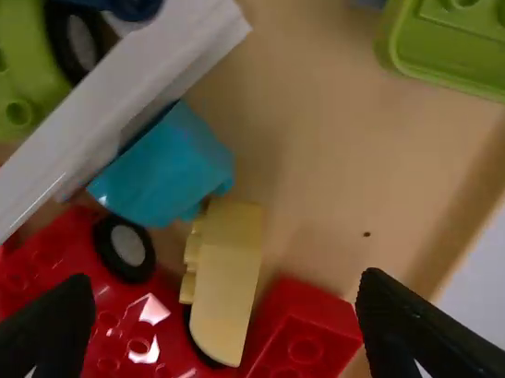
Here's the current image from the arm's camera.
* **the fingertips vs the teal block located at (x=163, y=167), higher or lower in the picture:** lower
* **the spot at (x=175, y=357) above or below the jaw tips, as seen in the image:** below
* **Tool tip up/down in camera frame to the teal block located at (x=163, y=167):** up
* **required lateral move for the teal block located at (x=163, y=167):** left
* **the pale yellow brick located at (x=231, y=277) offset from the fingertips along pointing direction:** 0.013 meters
